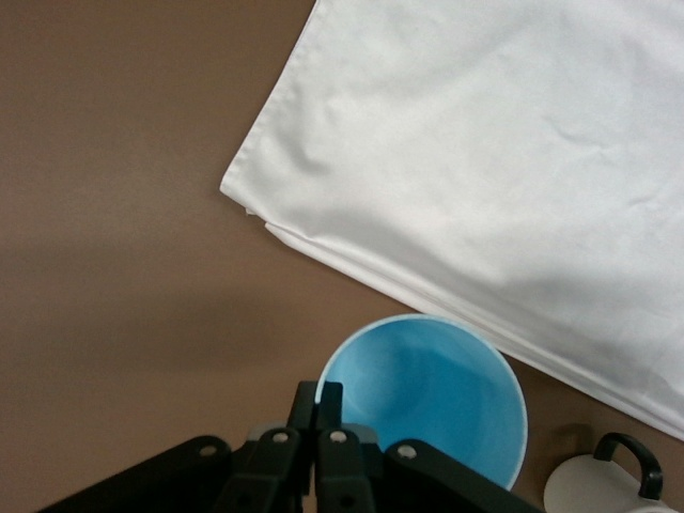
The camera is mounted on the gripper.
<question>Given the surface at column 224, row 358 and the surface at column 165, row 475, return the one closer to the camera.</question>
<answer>the surface at column 165, row 475</answer>
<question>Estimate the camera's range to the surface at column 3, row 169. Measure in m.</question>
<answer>0.368 metres</answer>
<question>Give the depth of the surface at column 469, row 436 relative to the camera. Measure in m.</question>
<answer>0.177 metres</answer>
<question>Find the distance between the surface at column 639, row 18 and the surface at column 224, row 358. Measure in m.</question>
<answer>0.484 metres</answer>
